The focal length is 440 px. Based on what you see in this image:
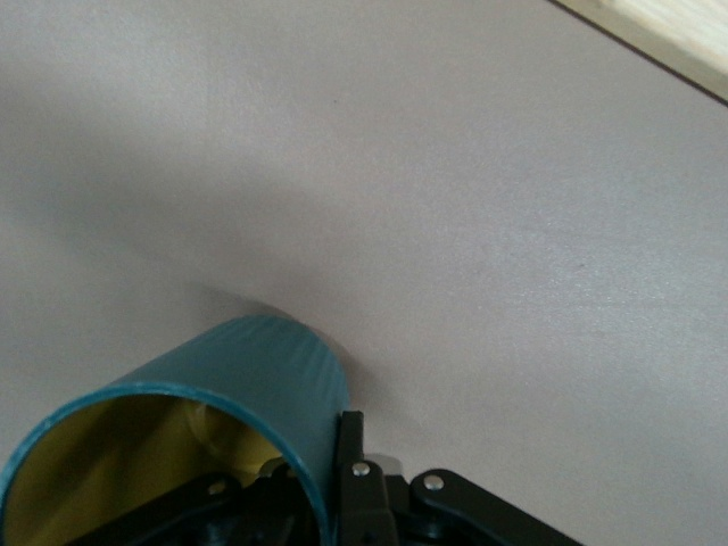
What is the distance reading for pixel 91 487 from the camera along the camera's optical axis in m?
0.143

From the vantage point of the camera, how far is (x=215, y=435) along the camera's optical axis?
0.197 metres

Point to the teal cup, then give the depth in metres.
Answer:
(193,439), 0.191 metres

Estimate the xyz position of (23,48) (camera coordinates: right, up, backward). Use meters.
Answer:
(-0.156, 0.103, -0.199)

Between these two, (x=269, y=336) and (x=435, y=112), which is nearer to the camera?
(x=269, y=336)

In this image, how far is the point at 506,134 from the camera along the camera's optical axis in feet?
0.628

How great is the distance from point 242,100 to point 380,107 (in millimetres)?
62

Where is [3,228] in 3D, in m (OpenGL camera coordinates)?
(-0.172, 0.022, -0.207)

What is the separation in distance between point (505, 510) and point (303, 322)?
0.411 ft

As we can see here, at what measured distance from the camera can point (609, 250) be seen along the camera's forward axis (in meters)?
0.197

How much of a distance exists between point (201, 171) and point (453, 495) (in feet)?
0.550

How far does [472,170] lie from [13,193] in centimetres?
21.3

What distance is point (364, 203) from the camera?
0.647ft

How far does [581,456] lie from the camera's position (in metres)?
0.207

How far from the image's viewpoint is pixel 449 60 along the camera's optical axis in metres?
0.190

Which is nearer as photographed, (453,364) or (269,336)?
(269,336)

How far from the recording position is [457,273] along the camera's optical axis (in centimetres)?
20.1
